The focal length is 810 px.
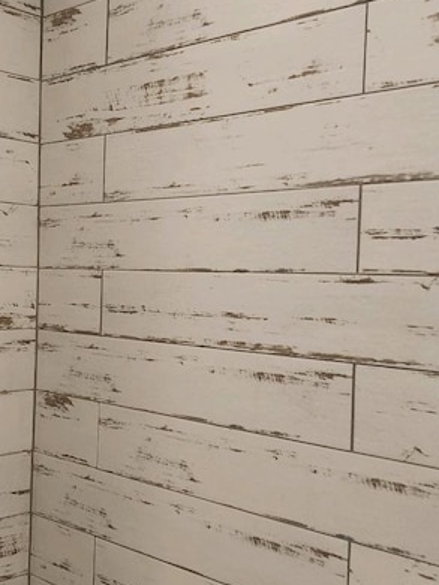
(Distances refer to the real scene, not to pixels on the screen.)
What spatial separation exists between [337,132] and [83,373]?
79 centimetres

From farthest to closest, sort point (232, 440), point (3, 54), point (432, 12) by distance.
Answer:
point (3, 54) > point (232, 440) > point (432, 12)

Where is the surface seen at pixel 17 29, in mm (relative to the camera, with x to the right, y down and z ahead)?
(-464, -605, 1817)

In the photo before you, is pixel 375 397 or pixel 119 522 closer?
pixel 375 397

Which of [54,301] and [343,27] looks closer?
[343,27]

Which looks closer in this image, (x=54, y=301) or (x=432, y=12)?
(x=432, y=12)

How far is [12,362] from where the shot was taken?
183 cm

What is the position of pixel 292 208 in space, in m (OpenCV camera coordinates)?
(0.12, -0.14, 1.41)

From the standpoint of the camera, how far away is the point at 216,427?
4.98 ft

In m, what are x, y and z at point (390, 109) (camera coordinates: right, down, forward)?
(0.26, -0.28, 1.28)

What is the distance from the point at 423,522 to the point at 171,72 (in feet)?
3.08

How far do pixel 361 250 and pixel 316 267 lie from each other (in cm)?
9

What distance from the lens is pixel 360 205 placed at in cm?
132

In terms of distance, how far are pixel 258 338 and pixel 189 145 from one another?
402 millimetres

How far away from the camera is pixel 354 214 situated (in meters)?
1.33

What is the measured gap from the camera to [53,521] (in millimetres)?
1839

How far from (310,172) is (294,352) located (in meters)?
0.30

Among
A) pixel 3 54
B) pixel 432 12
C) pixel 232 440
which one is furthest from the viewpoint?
pixel 3 54

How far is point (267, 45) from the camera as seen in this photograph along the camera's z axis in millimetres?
1439

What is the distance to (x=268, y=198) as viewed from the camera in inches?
56.6

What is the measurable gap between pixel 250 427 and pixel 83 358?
483 millimetres

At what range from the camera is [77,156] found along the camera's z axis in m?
1.78

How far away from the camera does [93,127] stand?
1.75 meters
